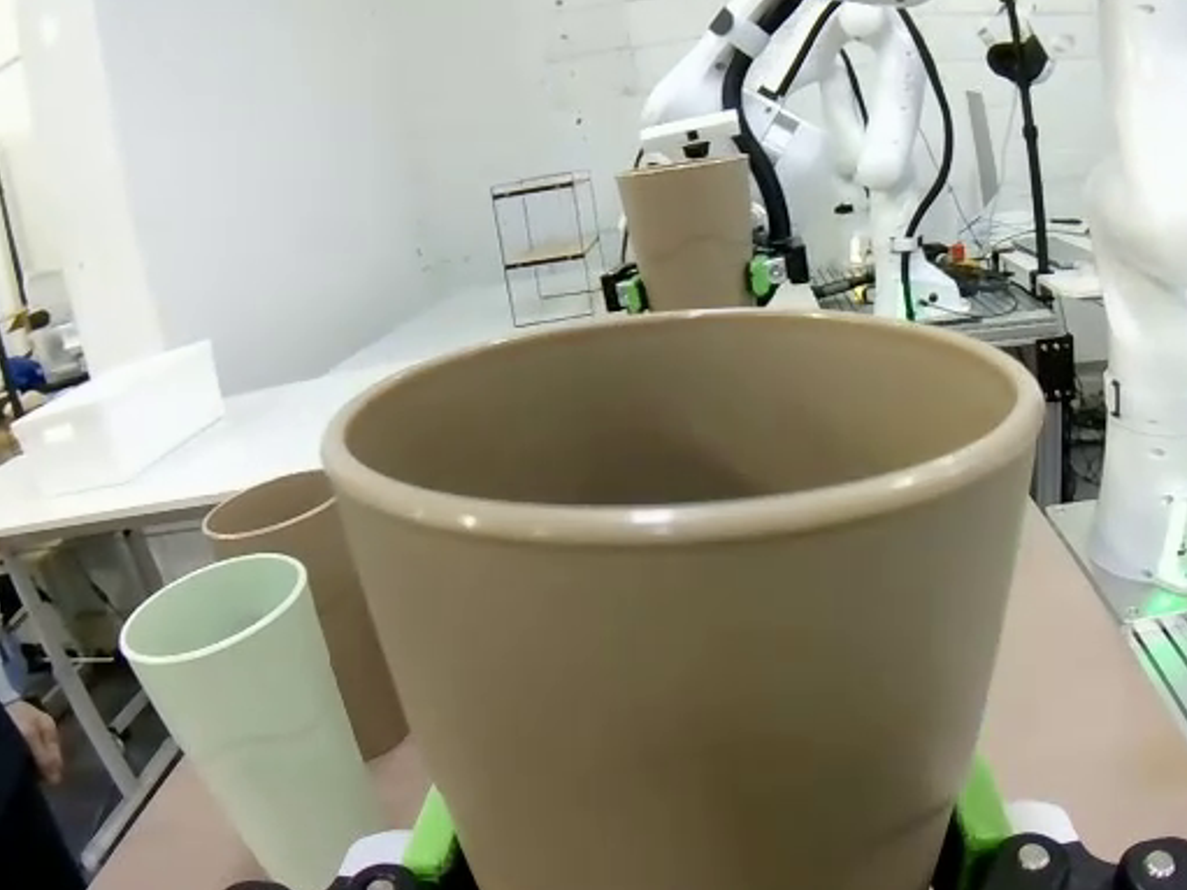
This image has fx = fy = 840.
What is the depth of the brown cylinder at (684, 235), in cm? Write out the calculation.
Physical span: about 7.4 cm
Opposite edges: (632, 240), (750, 230)
Span in the image = sqrt((750 - 632)^2 + (240 - 230)^2) = 118 px
Depth = focal length * physical span / span in the image = 840 * 7.4 / 118 = 52.7 cm
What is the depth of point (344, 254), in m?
2.697
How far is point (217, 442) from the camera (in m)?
1.289
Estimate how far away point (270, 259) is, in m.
2.202
